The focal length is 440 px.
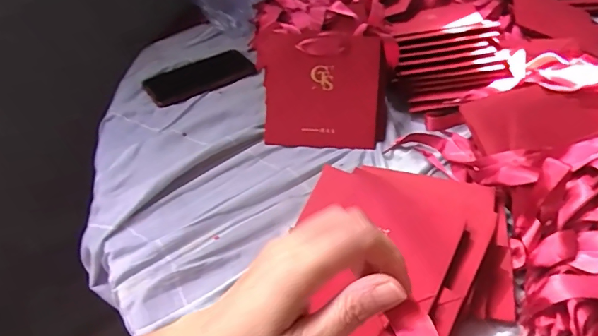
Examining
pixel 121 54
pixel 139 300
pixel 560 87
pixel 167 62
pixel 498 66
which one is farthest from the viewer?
pixel 121 54

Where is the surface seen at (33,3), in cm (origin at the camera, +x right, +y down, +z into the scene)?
(-51.3, -31.9, 84.6)

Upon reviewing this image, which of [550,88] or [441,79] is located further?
[441,79]

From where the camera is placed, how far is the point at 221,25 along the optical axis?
2.526 feet

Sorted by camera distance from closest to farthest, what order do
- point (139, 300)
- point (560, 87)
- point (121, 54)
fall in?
point (139, 300), point (560, 87), point (121, 54)

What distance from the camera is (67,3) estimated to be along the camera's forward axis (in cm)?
85.4

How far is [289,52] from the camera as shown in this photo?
0.559 metres

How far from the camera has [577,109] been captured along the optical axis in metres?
0.441

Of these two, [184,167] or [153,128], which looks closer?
[184,167]

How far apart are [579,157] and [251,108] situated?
39.6cm

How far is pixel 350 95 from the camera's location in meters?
0.548

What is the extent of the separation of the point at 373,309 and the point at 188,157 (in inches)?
14.60

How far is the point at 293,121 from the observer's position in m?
0.562

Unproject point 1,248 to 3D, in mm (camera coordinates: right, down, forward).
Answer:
(-561, 151, 824)

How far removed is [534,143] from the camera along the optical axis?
44.6 cm

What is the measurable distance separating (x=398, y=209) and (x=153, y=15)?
75.0cm

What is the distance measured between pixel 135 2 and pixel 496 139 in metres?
0.741

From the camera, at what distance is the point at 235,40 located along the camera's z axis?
76.9 centimetres

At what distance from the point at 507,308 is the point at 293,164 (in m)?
0.273

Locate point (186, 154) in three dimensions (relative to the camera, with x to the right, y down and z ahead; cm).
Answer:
(-13.8, -1.6, 53.4)

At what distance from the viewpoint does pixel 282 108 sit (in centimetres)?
57.5

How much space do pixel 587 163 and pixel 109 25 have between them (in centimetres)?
90.6
